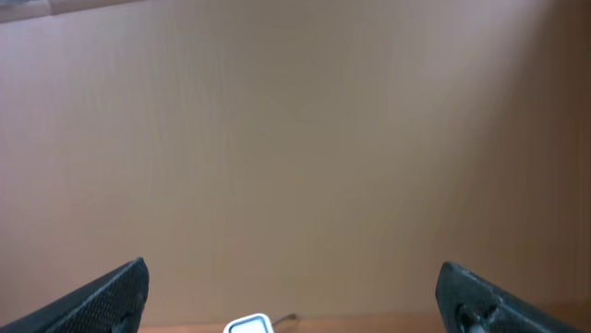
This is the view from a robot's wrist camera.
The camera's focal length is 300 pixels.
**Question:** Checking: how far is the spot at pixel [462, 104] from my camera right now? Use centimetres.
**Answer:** 58.5 centimetres

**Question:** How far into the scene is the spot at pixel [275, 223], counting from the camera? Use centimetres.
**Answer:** 66.6 centimetres

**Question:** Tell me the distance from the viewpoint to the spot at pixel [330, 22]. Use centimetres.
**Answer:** 57.9 centimetres

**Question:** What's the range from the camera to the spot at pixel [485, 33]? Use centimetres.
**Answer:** 55.9 centimetres

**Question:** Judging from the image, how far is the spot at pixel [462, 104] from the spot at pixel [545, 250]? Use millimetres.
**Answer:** 360 millimetres

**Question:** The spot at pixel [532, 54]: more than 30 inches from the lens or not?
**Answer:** no

